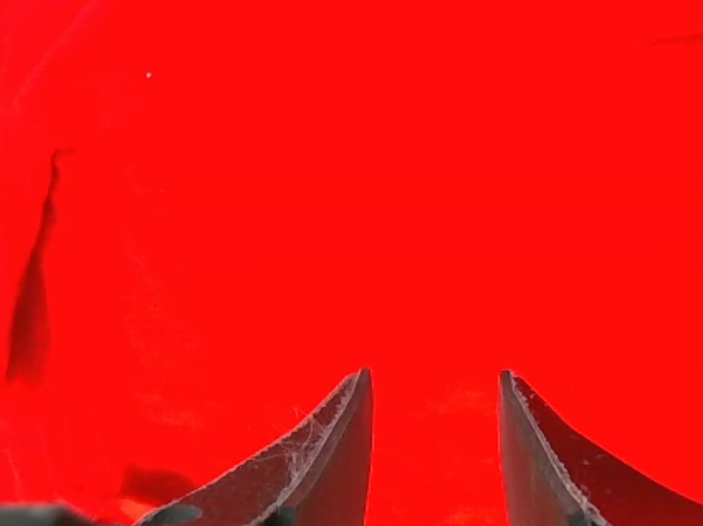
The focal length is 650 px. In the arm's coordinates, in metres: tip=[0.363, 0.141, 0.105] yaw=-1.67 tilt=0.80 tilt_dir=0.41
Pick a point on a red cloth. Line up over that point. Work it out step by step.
Red cloth: pixel (637, 157)
Spot straight below the gripper: (551, 315)
Error right in the image ≈ 0.028 m
Error up in the image ≈ 0.055 m
Image right, in the arm's axes = (cos(yaw), sin(yaw)) = (cos(-1.67), sin(-1.67)) = (-0.099, -0.995)
Image up, in the arm's axes = (-sin(yaw), cos(yaw)) = (0.995, -0.099)
Move = error right · image right + error up · image up = 0.028 · (-0.099, -0.995) + 0.055 · (0.995, -0.099) = (0.052, -0.033) m
New position = tip + move = (0.363, 0.141) + (0.052, -0.033) = (0.415, 0.108) m
Distance to move = √(0.052² + (-0.033)²) = 0.062 m
Lined up before moving (within 0.02 m)? 0.062 ≥ 0.02, so no
